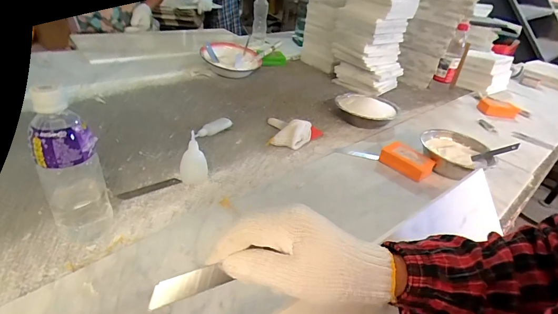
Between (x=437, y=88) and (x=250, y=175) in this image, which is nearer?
(x=250, y=175)

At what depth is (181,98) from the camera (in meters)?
0.852

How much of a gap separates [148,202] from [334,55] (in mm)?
790

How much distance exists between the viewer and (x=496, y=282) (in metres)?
0.259

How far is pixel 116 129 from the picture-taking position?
66.7 cm

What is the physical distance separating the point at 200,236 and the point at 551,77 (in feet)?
4.978

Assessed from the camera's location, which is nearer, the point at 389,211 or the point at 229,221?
the point at 229,221

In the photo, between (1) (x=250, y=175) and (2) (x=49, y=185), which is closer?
(2) (x=49, y=185)

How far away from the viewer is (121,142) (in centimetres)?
64.5

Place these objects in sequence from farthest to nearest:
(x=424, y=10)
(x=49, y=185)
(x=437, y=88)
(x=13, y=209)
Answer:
1. (x=437, y=88)
2. (x=424, y=10)
3. (x=13, y=209)
4. (x=49, y=185)

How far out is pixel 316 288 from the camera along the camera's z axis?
23.5cm

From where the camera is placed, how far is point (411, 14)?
1.018m

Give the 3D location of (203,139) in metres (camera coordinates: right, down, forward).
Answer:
(-0.161, -0.036, 0.680)

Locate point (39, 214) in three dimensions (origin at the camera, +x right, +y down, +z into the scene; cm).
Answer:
(-34.5, 8.3, 45.9)

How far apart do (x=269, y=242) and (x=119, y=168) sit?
16.66 inches

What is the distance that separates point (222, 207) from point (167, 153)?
0.198 meters

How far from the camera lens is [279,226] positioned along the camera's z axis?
0.249 m

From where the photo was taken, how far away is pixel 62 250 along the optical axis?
16.33 inches

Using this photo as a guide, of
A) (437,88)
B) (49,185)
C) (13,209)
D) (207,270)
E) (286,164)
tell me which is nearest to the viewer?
(207,270)

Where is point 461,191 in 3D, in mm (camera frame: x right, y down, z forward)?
(269, 51, 470)

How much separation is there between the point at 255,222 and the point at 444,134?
2.005 ft

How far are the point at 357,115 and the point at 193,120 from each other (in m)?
0.397

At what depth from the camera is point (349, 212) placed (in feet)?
1.739
